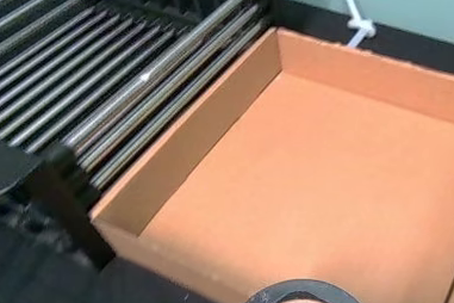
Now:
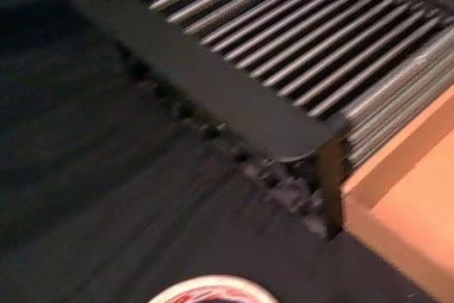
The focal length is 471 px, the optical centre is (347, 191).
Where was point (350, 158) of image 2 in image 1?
[95, 184]
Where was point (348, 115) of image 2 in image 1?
[68, 142]
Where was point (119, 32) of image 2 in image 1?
out of view
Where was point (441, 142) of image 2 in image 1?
[211, 152]
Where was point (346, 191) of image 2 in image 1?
[93, 218]
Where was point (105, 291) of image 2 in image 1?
out of view
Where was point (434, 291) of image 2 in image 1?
[203, 291]
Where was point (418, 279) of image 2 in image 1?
[188, 284]
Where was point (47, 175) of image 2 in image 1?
out of view
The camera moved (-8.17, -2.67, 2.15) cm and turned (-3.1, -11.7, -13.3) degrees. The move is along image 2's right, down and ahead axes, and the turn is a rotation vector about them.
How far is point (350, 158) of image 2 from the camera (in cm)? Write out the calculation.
Same point in image 1: (95, 184)
Lens distortion: small
Corrected for the turn = (95, 184) rotated by (3.1, 11.7, 13.3) degrees = (217, 117)
Disparity in x = 217 − 350 = -133 px
Pixels from centre = 217 − 347 = -130 px
Depth = (focal length × move right − pixels from centre × move ahead) / disparity = (471 × (-8.17) − (-130) × 2.15) / (-133) = (-3848.07 − (-279.5)) / (-133) = -3568.57 / (-133) = 26.8 cm
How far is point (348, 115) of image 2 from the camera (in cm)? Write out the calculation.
Same point in image 1: (68, 142)
Lens distortion: small
Corrected for the turn = (68, 142) rotated by (3.1, 11.7, 13.3) degrees = (202, 74)
Disparity in x = 202 − 348 = -146 px
Pixels from centre = 202 − 347 = -145 px
Depth = (focal length × move right − pixels from centre × move ahead) / disparity = (471 × (-8.17) − (-145) × 2.15) / (-146) = (-3848.07 − (-311.75)) / (-146) = -3536.32 / (-146) = 24.2 cm
